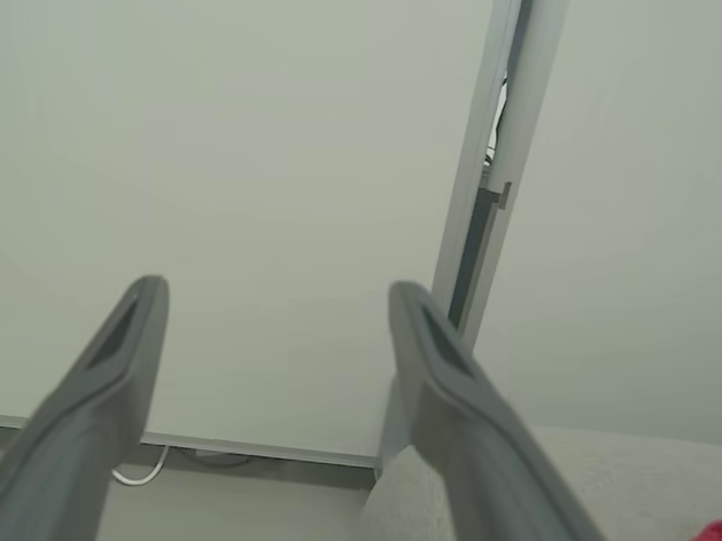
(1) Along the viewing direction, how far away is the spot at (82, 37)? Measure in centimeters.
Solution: about 59.5 centimeters
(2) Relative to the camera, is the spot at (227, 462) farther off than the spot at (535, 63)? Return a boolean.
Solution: true
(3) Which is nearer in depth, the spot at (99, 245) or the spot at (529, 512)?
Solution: the spot at (529, 512)
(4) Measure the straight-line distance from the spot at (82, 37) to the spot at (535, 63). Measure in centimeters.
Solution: about 51.4 centimeters
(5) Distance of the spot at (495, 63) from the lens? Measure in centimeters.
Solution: about 65.2 centimeters
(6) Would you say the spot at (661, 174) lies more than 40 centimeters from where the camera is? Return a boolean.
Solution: true
